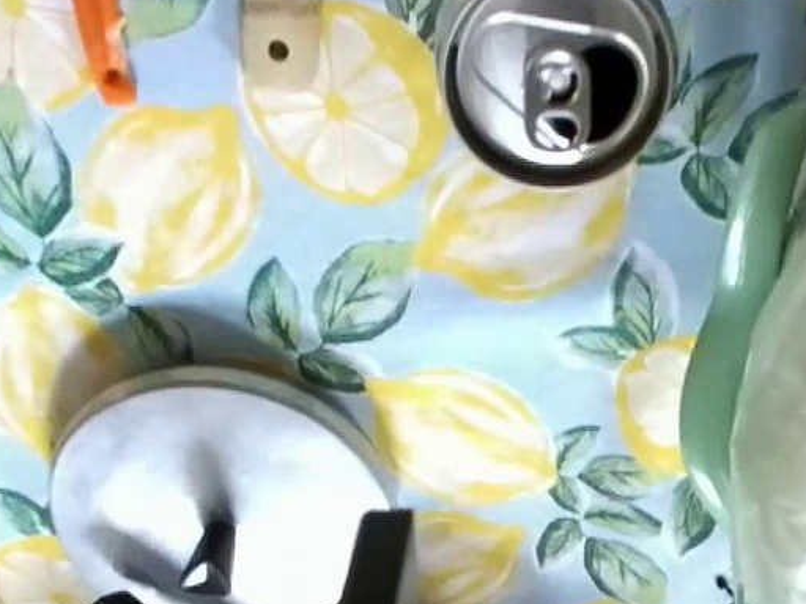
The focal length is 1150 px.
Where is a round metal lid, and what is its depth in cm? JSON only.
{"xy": [553, 46], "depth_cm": 26.2}
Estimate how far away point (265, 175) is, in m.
0.444
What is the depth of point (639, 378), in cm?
49.3
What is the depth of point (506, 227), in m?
0.454
